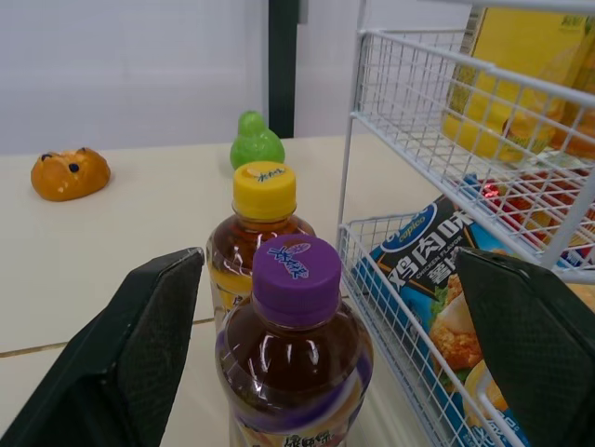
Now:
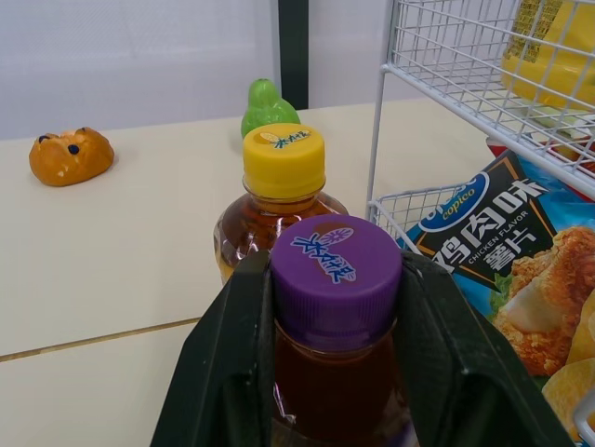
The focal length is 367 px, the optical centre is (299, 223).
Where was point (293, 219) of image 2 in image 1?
[270, 235]
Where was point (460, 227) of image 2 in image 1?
[412, 248]
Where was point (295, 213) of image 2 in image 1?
[272, 231]
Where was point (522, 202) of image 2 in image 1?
[458, 229]
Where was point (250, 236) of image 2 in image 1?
[235, 248]
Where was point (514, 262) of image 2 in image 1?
[450, 277]
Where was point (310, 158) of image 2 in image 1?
[284, 190]
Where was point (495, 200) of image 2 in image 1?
[440, 227]
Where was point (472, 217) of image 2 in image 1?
[421, 240]
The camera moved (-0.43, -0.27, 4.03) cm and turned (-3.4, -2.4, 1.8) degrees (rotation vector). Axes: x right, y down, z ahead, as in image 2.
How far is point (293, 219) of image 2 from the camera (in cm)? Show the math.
Match in image 1: (270, 235)
Lens distortion: small
Without the rotation = (270, 235) rotated by (3.4, 2.4, -1.8) degrees = (285, 214)
Shift in x = 285 - 293 = -8 px, too small to triangulate
Depth ≈ 13.7 cm
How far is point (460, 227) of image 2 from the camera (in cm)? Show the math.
Match in image 1: (412, 248)
Lens distortion: small
Without the rotation = (412, 248) rotated by (3.4, 2.4, -1.8) degrees = (429, 223)
Shift in x = 429 - 460 = -31 px
Pixels from centre = 429 - 299 = 130 px
Depth = (focal length × move right - pixels from centre × move ahead) / shift = (367 × (-0.43) - 130 × 4.03) / (-31) = (-157.81 - 523.9) / (-31) = -681.71 / (-31) = 22.0 cm
